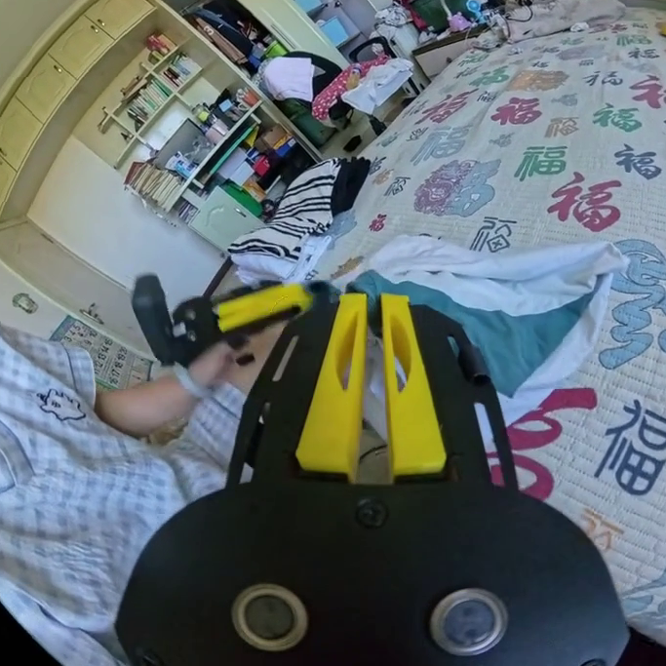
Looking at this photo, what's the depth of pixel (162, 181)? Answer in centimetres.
188.1 cm
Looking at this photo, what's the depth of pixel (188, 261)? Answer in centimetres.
275.4 cm
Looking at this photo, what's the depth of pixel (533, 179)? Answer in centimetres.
34.4 cm
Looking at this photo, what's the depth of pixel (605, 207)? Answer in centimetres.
24.0 cm
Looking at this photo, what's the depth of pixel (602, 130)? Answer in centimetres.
25.8 cm
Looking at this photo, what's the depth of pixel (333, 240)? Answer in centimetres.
72.2 cm
